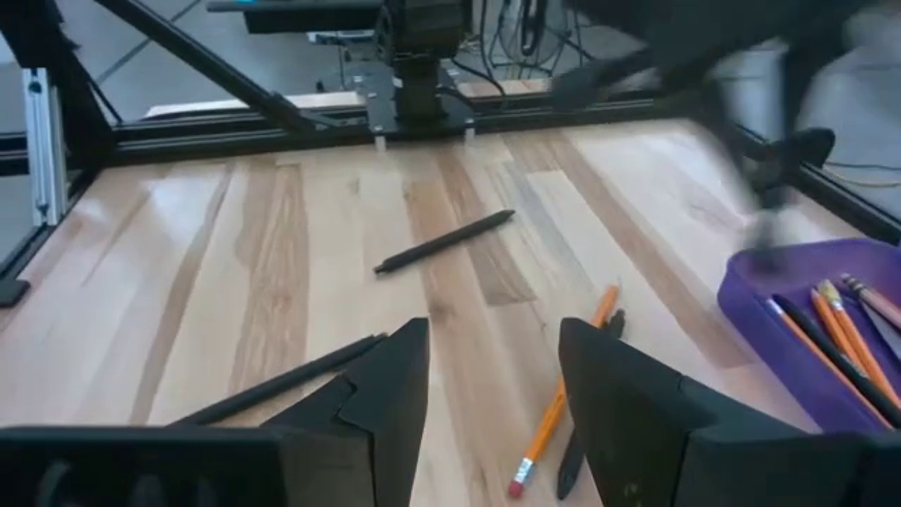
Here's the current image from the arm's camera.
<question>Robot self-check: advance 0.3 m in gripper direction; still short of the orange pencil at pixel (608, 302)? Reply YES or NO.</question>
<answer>NO.</answer>
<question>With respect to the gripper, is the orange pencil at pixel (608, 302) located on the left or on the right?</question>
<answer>Right, as far as I can tell.</answer>
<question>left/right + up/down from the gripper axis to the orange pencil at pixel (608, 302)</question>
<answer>Go 0.104 m right and 0.094 m down.</answer>
